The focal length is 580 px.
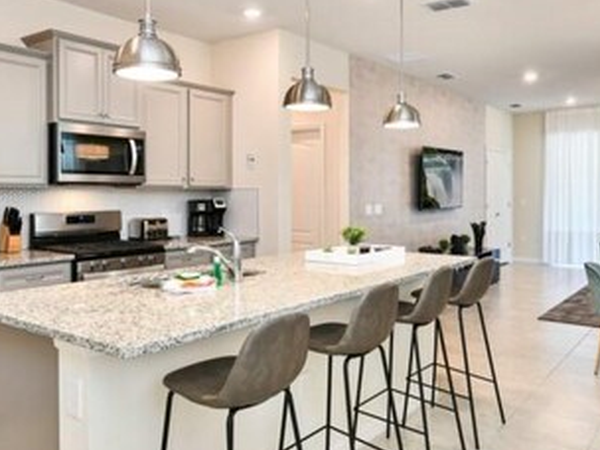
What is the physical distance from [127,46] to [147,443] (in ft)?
4.94

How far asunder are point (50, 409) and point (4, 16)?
3.22 meters

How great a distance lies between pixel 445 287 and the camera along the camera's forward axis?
2.88 m

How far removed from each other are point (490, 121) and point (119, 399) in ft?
30.5

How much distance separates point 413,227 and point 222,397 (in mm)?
6171

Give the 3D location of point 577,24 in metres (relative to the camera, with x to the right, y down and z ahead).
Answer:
(2.44, -1.78, 5.20)

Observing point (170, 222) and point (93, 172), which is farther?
point (170, 222)

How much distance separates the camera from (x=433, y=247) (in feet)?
25.9

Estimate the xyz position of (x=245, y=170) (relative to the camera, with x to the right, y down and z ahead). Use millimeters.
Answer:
(-511, -509, 5396)

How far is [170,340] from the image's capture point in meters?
1.66

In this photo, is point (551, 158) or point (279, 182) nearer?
point (279, 182)

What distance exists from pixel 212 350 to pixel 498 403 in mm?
2039

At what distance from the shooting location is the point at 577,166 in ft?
33.5

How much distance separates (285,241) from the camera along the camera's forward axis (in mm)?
5362

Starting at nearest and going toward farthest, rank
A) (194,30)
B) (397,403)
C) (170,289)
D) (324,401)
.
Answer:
1. (170,289)
2. (324,401)
3. (397,403)
4. (194,30)

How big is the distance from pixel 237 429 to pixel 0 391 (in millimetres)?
911

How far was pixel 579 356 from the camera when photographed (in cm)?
487

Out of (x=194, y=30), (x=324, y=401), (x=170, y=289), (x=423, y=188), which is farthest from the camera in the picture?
(x=423, y=188)

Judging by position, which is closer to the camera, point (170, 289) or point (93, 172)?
point (170, 289)

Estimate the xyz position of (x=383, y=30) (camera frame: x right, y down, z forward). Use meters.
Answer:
(0.76, -1.77, 5.28)

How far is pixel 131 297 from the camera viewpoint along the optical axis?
89.3 inches

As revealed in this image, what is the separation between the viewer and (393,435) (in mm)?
3353

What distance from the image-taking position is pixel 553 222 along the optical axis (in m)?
10.5
